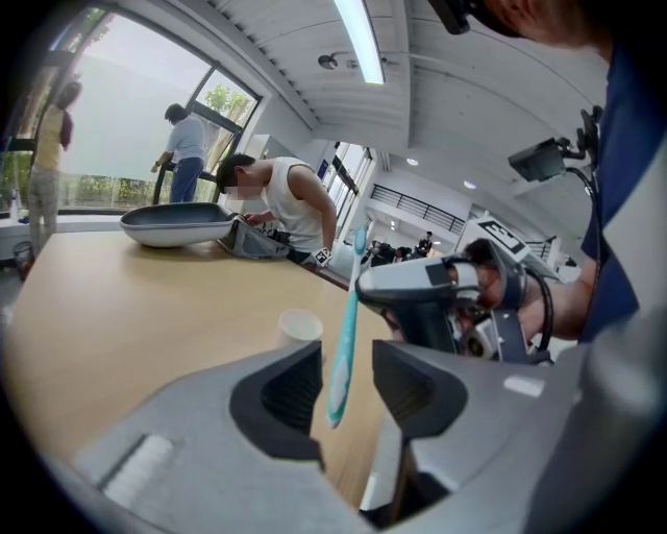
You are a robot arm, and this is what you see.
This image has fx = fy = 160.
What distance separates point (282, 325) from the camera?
About 0.247 m
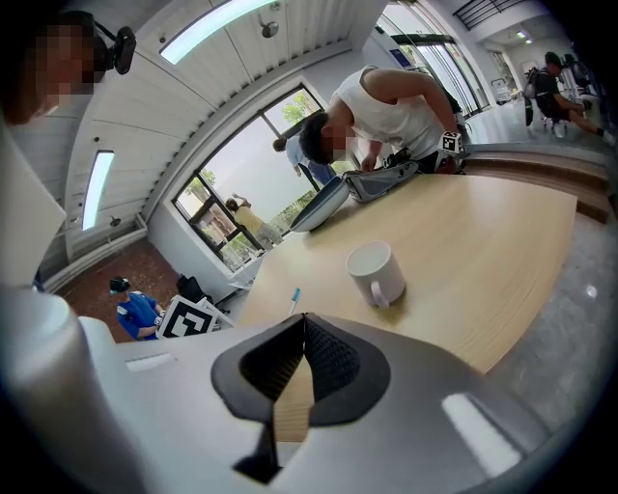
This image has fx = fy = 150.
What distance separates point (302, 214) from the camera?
About 0.939 m
